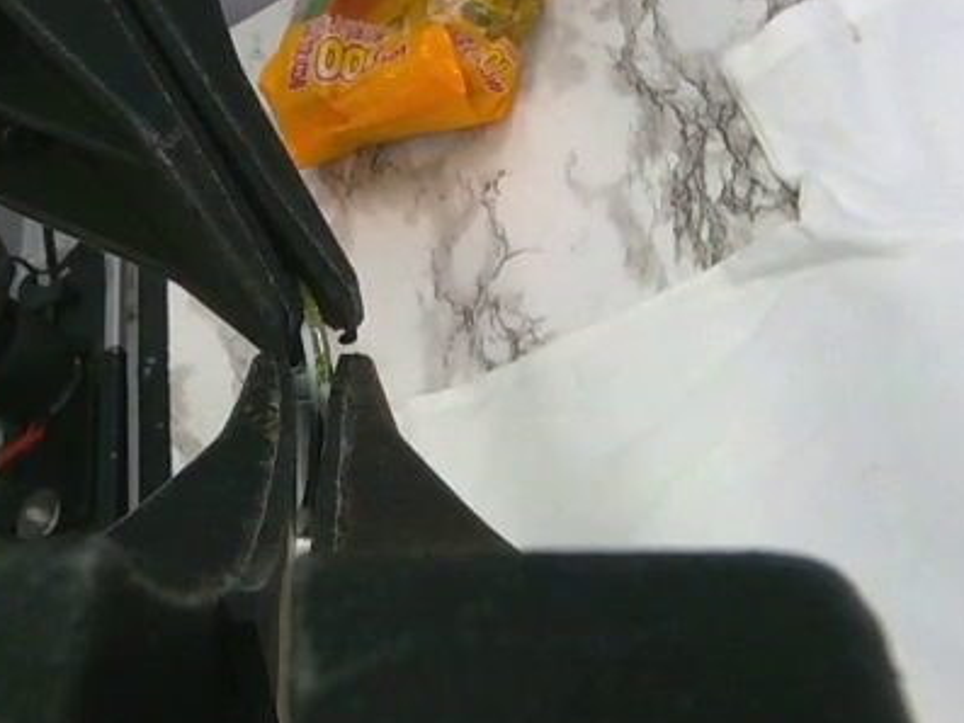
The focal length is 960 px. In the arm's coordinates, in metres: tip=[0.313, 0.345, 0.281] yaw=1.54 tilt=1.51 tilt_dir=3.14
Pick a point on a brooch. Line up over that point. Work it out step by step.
Brooch: at (316, 321)
Going straight down, the gripper lands at: (324, 378)
Error right in the picture ≈ 0.003 m
Error up in the picture ≈ 0.005 m
Picture right, in the arm's axes = (cos(yaw), sin(yaw)) = (cos(1.54), sin(1.54)) = (0.031, 1.000)
Picture up, in the arm's axes = (-sin(yaw), cos(yaw)) = (-1.000, 0.031)
Move = error right × picture right + error up × picture up = 0.003 × (0.031, 1.000) + 0.005 × (-1.000, 0.031) = (-0.005, 0.003) m
Target = tip + move = (0.313, 0.345) + (-0.005, 0.003) = (0.308, 0.348) m
Length of the move = √((-0.005)² + 0.003²) = 0.006 m
Lined up to begin with (within 0.02 m)? 0.006 < 0.02, so yes
